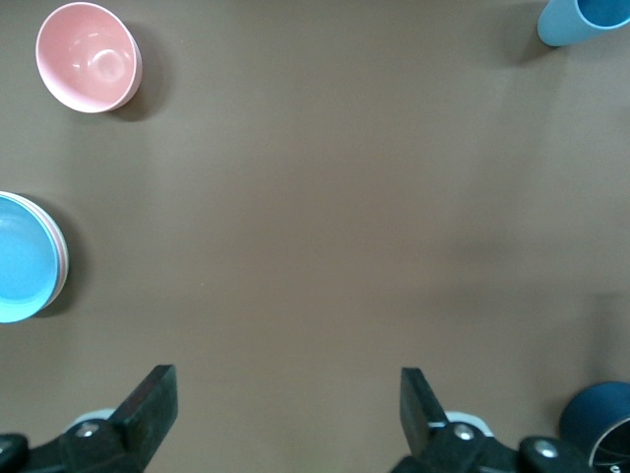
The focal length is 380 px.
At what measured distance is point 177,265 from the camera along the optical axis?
0.600 m

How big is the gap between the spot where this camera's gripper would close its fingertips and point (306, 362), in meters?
0.473

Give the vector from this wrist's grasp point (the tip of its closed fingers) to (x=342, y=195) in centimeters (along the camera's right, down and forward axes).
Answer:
(4.7, -12.3, 40.2)

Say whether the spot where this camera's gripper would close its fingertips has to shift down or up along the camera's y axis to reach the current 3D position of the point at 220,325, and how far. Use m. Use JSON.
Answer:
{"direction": "down", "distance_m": 0.081}

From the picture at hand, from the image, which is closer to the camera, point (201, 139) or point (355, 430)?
point (201, 139)

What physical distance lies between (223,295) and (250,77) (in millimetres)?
330

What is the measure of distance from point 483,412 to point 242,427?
401 millimetres

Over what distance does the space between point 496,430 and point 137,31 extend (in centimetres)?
82.9

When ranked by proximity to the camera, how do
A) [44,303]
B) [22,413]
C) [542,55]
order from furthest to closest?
[22,413], [44,303], [542,55]

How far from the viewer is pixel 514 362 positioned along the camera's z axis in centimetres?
59.7

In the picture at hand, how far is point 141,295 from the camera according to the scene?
613 millimetres

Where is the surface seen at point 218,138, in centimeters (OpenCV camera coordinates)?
(-14.7, -14.7, 56.3)

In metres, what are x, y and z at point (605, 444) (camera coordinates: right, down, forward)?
(0.415, 0.298, 0.545)

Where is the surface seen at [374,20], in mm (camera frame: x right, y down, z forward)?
(79, -301, 522)

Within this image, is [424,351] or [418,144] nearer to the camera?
[418,144]

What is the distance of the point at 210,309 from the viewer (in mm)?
609

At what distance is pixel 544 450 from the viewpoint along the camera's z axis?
0.094 m

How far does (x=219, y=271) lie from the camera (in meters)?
0.597

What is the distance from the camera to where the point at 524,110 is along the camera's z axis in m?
0.531

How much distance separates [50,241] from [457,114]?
2.131 ft

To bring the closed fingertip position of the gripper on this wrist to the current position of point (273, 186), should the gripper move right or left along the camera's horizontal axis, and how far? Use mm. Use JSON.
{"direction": "left", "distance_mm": 55}

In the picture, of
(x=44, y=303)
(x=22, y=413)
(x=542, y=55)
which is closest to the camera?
(x=542, y=55)

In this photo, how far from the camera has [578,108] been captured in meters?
0.527

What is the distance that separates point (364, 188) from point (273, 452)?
473 millimetres

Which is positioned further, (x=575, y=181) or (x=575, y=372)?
(x=575, y=372)

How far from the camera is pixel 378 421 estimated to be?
0.628 metres

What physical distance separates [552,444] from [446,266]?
50.0cm
